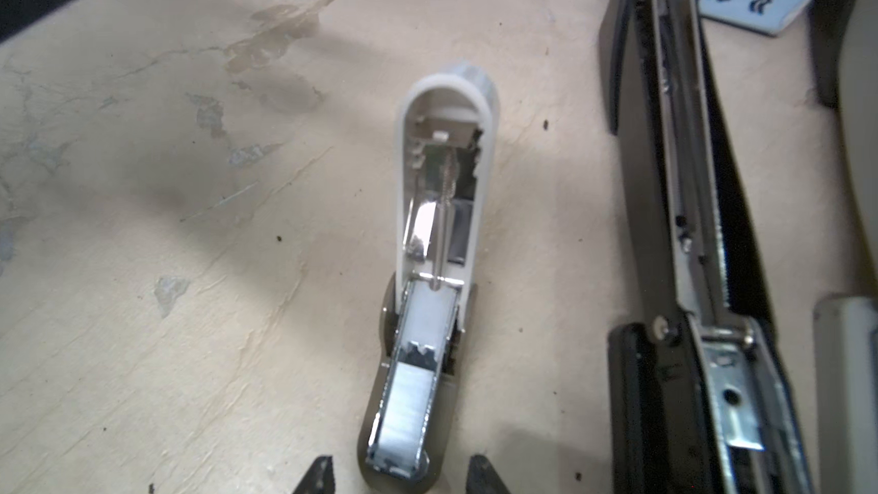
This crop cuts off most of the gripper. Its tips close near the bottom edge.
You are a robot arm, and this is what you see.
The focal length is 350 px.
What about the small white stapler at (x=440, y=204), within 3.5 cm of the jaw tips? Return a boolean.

False

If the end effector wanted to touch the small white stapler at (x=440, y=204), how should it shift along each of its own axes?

1.2 cm right, 6.4 cm up, 2.8 cm forward

